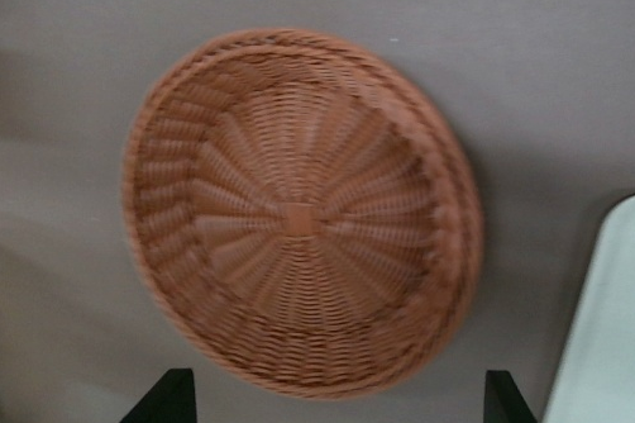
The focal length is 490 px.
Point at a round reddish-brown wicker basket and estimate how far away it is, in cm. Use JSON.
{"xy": [302, 210], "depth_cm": 40.9}
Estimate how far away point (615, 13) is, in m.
0.33
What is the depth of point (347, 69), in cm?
32.8
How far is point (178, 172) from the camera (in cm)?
41.9
